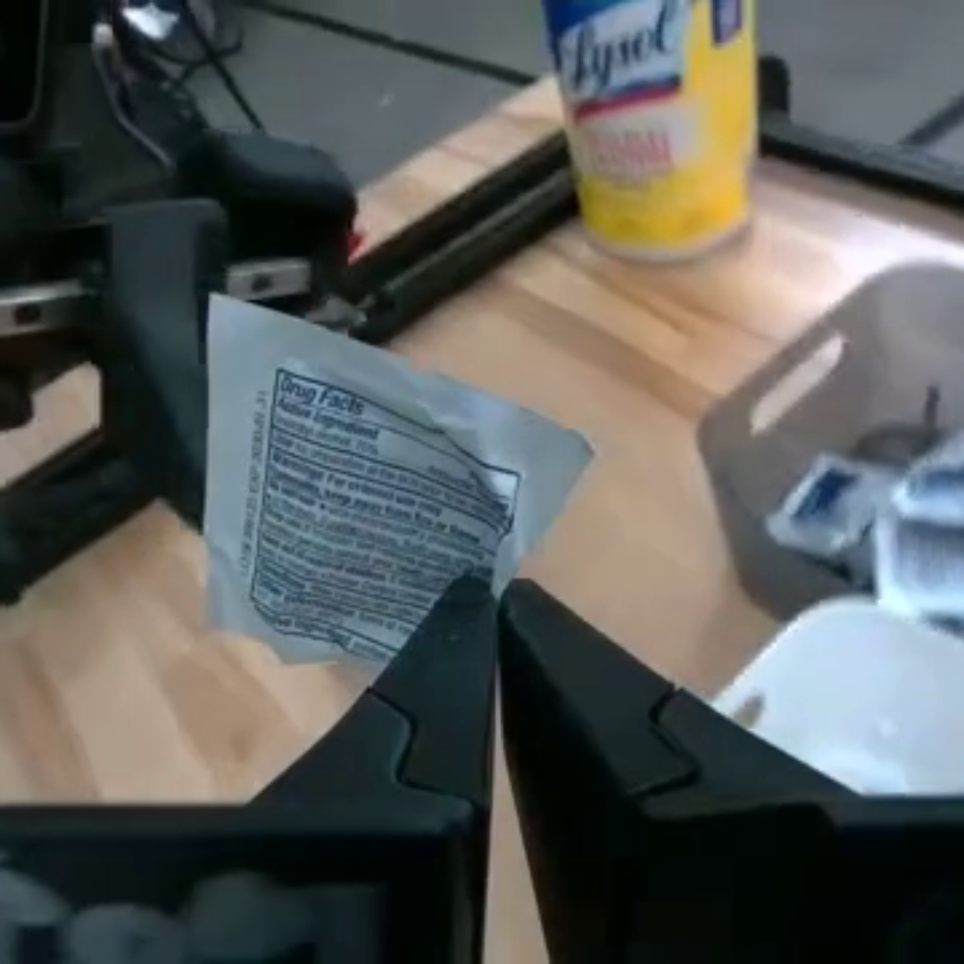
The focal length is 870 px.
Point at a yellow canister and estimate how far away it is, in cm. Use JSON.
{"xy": [652, 54], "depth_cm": 43.3}
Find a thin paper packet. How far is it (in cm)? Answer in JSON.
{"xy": [389, 477], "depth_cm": 9.9}
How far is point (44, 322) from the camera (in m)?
0.194
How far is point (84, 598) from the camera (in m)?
0.471
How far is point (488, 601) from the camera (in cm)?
9.9
